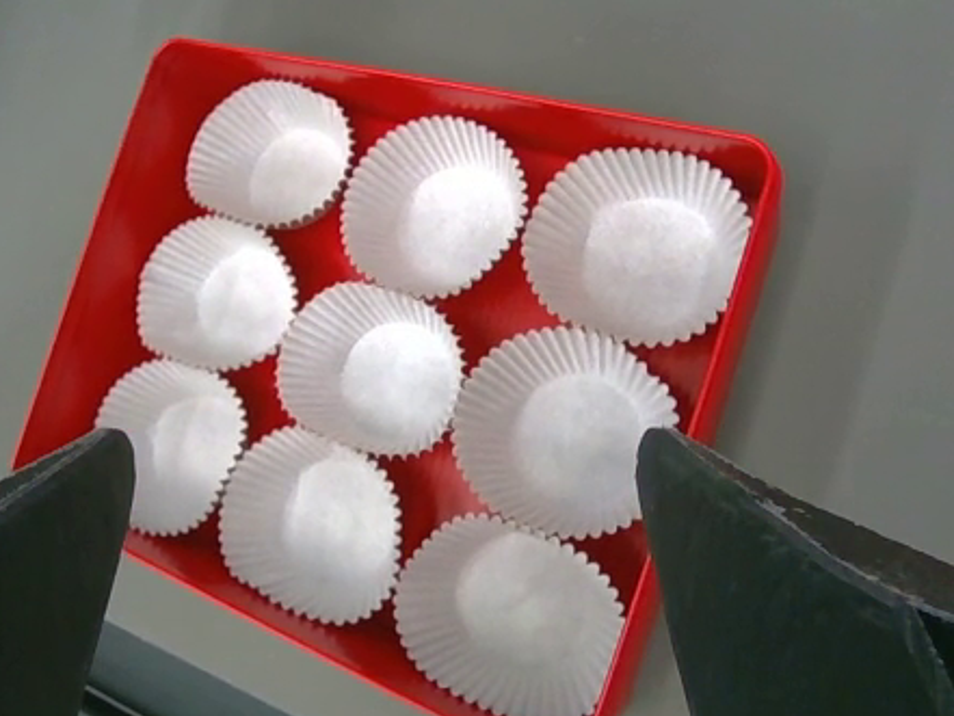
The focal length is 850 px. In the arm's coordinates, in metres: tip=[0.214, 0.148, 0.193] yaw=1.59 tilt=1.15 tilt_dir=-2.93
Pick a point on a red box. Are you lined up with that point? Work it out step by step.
Red box: at (195, 74)
Where the gripper would land if lowered straight down: (570, 490)
Error right in the image: about -0.147 m
Error up in the image: about 0.176 m
Image right, in the arm's axes = (cos(yaw), sin(yaw)) = (cos(1.59), sin(1.59)) = (-0.019, 1.000)
Image up, in the arm's axes = (-sin(yaw), cos(yaw)) = (-1.000, -0.019)
Move = error right * image right + error up * image up = -0.147 * (-0.019, 1.000) + 0.176 * (-1.000, -0.019) = (-0.173, -0.150) m
Goal = tip + move = (0.214, 0.148) + (-0.173, -0.150) = (0.041, -0.002) m
Length of the move = sqrt((-0.173)^2 + (-0.150)^2) = 0.229 m
Lined up (within 0.02 m)? 0.229 >= 0.02, so no
